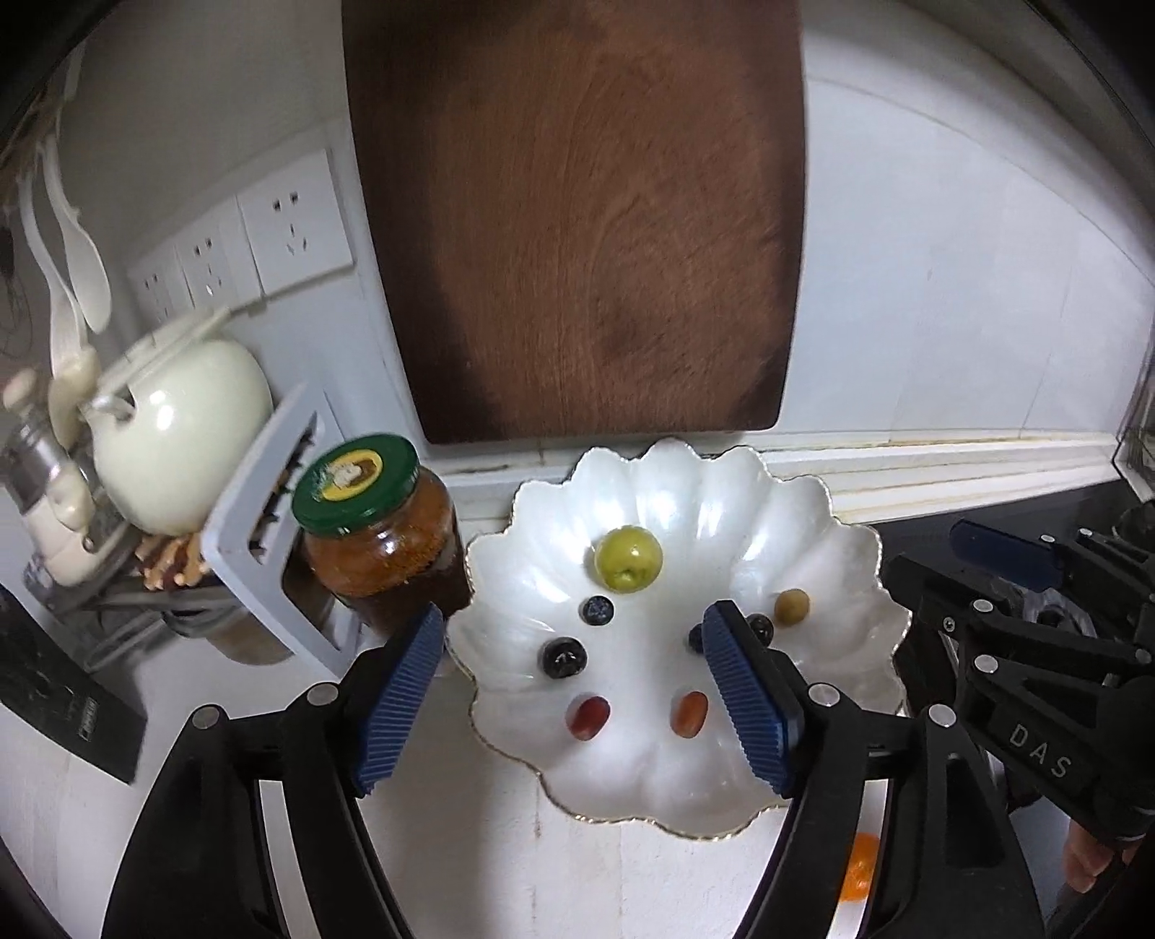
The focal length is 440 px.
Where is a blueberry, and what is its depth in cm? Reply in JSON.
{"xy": [598, 611], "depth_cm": 29.6}
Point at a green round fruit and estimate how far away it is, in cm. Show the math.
Position in the image: (629, 558)
Edges: (594, 571), (660, 548)
Apparent span = sqrt((660 - 594)**2 + (571 - 548)**2) = 70 px
Physical span ~ 4.8 cm
Depth = focal length * physical span / apparent span = 440 * 4.8 / 70 = 30.2 cm
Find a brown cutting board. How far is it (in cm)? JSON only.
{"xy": [578, 217], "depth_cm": 21.9}
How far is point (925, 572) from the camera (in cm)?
11.0
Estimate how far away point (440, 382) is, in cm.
29.1
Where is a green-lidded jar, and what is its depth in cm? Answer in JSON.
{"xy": [376, 535], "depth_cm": 22.6}
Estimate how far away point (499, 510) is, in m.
0.393
